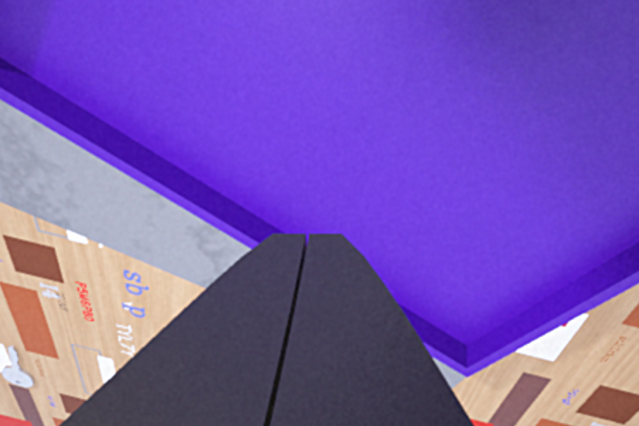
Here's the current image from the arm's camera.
Only counting the approach direction, the key is forward of the fingertip plane by 9in.
Depth-wise, along the approach, the tray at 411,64 lies in front of the fingers by 4in.
The sideways and vertical offset from the gripper's axis to the key is 10in to the left and 10in down.
Measured against the claw, the tray lies right.
The side-to-side move that centers the gripper on the spot at 459,115 is 2in to the right.
For the arm to point straight at the spot at 527,377, its up/down shift in the gripper's own frame is 7in down.
In this image, the depth of the spot at 459,115 is roughly 9in.
For alignment with the spot at 527,377, the direction of travel is right.
